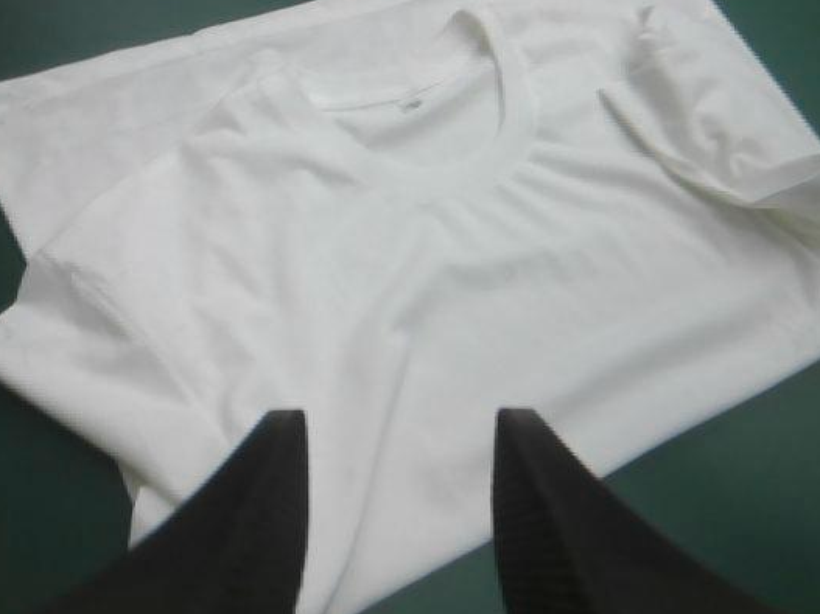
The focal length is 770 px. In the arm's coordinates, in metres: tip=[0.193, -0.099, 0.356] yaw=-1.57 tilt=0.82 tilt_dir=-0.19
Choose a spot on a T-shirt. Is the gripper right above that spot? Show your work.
T-shirt: at (567, 212)
Where the gripper would land: (293, 573)
Offset right in the image ≈ 0.167 m
Offset up in the image ≈ 0.212 m
Image right, in the arm's axes = (cos(yaw), sin(yaw)) = (cos(-1.57), sin(-1.57)) = (0.001, -1.000)
Image up, in the arm's axes = (-sin(yaw), cos(yaw)) = (1.000, 0.001)
Move = offset right × image right + offset up × image up = 0.167 × (0.001, -1.000) + 0.212 × (1.000, 0.001) = (0.212, -0.167) m
Target = tip + move = (0.193, -0.099) + (0.212, -0.167) = (0.405, -0.266) m
Length of the move = √(0.212² + (-0.167)²) = 0.270 m
Lined up (within 0.02 m)? 0.270 ≥ 0.02, so no
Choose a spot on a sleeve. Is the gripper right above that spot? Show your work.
Sleeve: at (61, 345)
Where the gripper would land: (293, 573)
Offset right in the image ≈ -0.119 m
Offset up in the image ≈ 0.108 m
Image right, in the arm's axes = (cos(yaw), sin(yaw)) = (cos(-1.57), sin(-1.57)) = (0.001, -1.000)
Image up, in the arm's axes = (-sin(yaw), cos(yaw)) = (1.000, 0.001)
Move = offset right × image right + offset up × image up = -0.119 × (0.001, -1.000) + 0.108 × (1.000, 0.001) = (0.108, 0.119) m
Target = tip + move = (0.193, -0.099) + (0.108, 0.119) = (0.301, 0.020) m
Length of the move = √(0.108² + 0.119²) = 0.161 m
Lined up (within 0.02 m)? 0.161 ≥ 0.02, so no
